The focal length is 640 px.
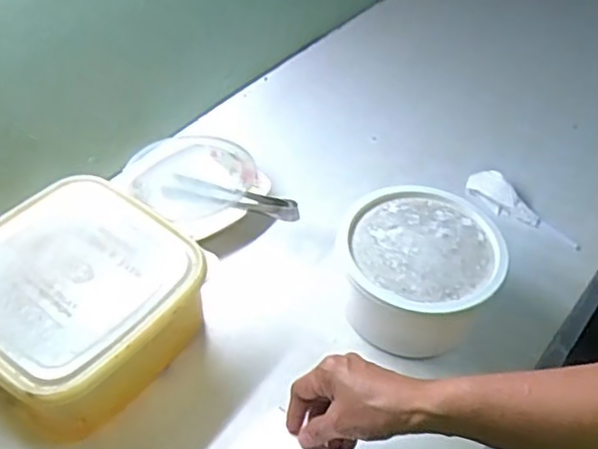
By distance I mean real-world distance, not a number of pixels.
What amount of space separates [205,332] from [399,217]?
240mm

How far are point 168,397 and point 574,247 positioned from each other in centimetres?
49.4

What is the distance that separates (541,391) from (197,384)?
34.7cm

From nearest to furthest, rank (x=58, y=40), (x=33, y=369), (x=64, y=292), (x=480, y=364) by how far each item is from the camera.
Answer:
1. (x=33, y=369)
2. (x=64, y=292)
3. (x=480, y=364)
4. (x=58, y=40)

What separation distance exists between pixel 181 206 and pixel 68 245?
0.605 ft

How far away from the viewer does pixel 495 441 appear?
1.499 feet

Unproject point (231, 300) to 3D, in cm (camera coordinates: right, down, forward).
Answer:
(-7.4, 8.4, 70.3)

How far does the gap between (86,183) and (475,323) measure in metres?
0.438

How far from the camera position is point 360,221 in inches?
26.10

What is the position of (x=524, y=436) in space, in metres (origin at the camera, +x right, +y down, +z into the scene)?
(0.149, 0.140, 0.434)

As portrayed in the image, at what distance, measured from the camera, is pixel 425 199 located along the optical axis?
68.5 cm

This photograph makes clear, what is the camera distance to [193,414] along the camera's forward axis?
2.069 ft

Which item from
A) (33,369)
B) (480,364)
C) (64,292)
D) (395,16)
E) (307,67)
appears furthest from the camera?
(395,16)

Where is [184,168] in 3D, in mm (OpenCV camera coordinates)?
(-150, -73, 825)

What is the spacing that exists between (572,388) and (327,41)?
762mm

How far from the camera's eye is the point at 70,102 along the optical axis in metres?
0.795

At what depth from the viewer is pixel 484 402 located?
44.4 centimetres

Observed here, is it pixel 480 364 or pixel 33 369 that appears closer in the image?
pixel 33 369

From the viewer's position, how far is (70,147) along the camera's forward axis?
820 millimetres

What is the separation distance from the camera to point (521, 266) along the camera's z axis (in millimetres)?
738

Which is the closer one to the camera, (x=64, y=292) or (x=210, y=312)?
(x=64, y=292)

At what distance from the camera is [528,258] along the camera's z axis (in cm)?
74.7

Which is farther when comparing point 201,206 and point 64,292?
point 201,206
